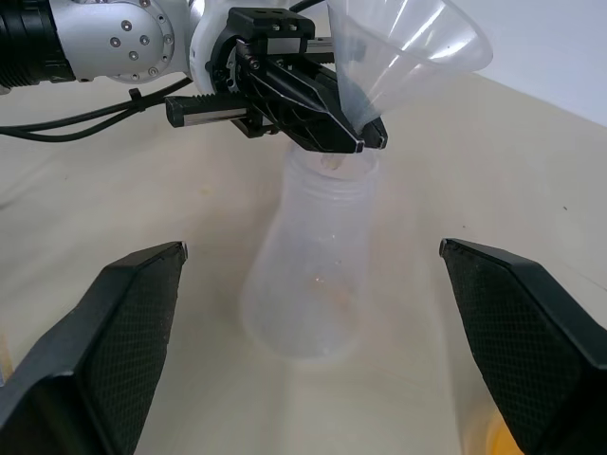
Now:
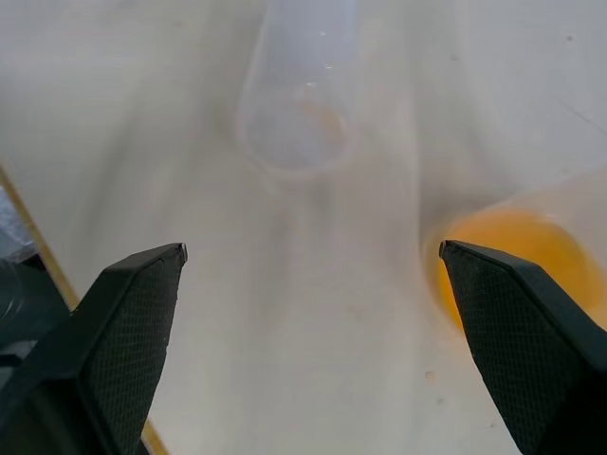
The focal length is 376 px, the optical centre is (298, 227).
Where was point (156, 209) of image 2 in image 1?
[181, 385]
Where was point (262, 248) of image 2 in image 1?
[295, 440]
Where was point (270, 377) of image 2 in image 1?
out of view
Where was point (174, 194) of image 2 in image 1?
[202, 367]
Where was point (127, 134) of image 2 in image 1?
hidden
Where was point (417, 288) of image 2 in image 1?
out of view
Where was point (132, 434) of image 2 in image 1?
on the gripper
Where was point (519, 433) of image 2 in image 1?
on the gripper
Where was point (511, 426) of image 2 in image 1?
on the gripper
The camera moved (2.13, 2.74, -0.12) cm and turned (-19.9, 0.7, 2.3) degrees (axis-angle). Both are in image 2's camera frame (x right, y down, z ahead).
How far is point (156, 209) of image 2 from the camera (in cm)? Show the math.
In image 1: (181, 385)
Lens distortion: small
Without the rotation = (181, 385) rotated by (19.9, -0.7, -2.3) degrees = (189, 251)
Disparity in y = 251 − 209 = 42 px
Pixels from centre = 251 − 227 = 24 px
Depth = (focal length × move down − pixels from centre × move ahead) / disparity = (376 × 2.74 − 24 × (-0.12)) / 42 = (1030.24 − (-2.88)) / 42 = 1033.12 / 42 = 24.6 cm
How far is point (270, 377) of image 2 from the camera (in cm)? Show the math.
In image 1: out of view, so can't triangulate
Estimated depth ≈ 19.6 cm
